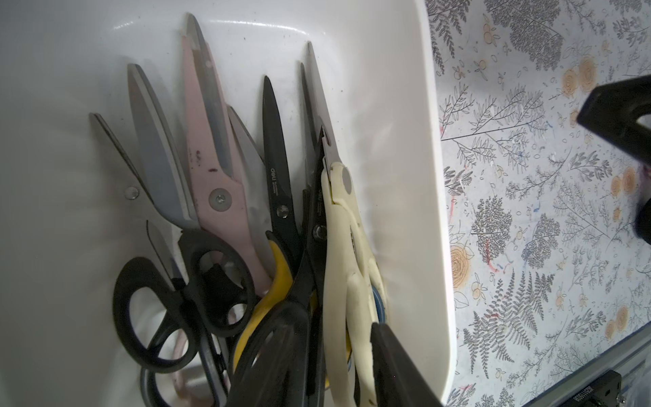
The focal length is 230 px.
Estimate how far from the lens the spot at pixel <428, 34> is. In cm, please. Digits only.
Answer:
10.7
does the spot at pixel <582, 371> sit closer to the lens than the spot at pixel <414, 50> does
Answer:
No.
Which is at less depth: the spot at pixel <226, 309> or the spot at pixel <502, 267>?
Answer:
spot at pixel <226, 309>
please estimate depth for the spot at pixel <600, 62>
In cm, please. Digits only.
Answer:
29.1
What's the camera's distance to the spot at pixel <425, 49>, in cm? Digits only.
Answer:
10.8
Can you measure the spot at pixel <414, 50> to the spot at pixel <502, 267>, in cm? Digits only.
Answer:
23.6
